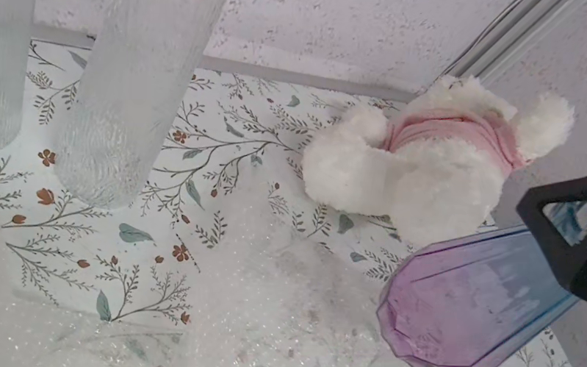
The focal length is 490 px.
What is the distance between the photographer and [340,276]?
20.41 inches

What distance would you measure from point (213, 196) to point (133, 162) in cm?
12.1

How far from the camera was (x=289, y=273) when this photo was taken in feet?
1.58

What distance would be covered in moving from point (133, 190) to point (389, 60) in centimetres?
48.8

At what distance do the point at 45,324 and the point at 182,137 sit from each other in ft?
0.79

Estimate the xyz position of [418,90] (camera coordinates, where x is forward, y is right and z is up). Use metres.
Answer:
(0.874, 0.178, 0.125)

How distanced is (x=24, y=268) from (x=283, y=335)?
0.746ft

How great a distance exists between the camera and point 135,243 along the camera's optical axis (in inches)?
15.78

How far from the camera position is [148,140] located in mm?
364

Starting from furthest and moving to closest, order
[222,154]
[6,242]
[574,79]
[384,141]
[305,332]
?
[574,79]
[384,141]
[222,154]
[305,332]
[6,242]

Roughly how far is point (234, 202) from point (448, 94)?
1.024 feet

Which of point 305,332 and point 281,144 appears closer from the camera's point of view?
point 305,332

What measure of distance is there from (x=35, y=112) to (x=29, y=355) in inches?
8.46

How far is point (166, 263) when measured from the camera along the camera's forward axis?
1.335ft

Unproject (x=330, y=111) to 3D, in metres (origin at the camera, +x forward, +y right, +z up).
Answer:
(0.675, 0.038, 0.080)

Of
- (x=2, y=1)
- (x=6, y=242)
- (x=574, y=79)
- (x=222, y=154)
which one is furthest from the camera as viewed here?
(x=574, y=79)

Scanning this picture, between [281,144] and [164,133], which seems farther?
[281,144]

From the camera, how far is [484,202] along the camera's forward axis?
1.583 ft

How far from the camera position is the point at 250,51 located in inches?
26.01

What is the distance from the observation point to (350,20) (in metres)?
0.70

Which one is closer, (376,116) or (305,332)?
(305,332)

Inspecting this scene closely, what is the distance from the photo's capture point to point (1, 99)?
0.34m

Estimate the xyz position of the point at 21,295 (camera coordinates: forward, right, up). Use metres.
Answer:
(0.318, -0.196, -0.073)
